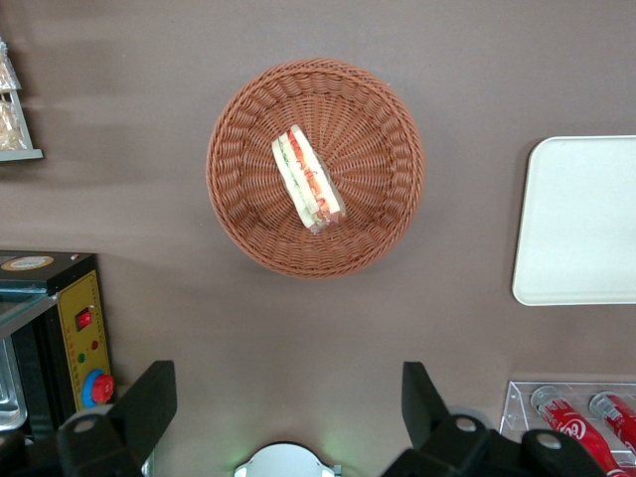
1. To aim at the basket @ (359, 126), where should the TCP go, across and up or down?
69 millimetres to the right, then 151 millimetres up
